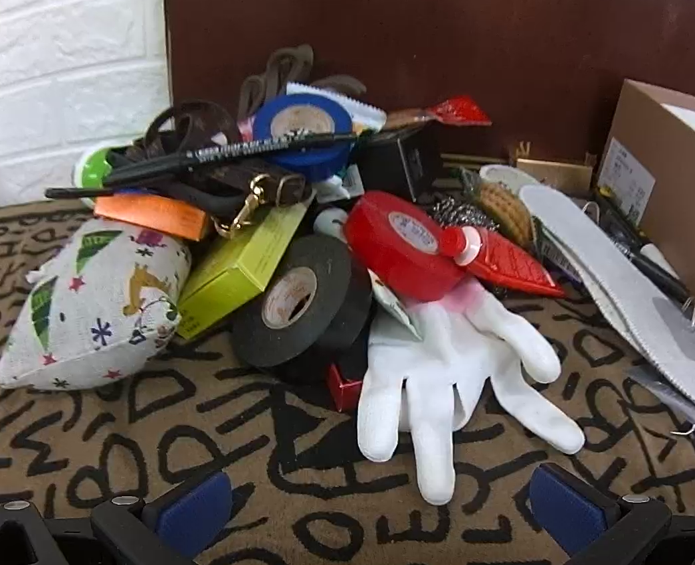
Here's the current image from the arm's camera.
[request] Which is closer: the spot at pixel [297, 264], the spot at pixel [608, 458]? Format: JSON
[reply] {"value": "spot at pixel [608, 458]"}
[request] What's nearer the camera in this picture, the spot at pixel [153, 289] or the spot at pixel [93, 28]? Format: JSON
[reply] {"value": "spot at pixel [153, 289]"}
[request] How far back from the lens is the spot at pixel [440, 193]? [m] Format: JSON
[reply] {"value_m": 0.347}
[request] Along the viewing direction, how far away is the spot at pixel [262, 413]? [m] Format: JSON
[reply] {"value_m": 0.235}
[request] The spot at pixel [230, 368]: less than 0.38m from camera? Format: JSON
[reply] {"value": true}
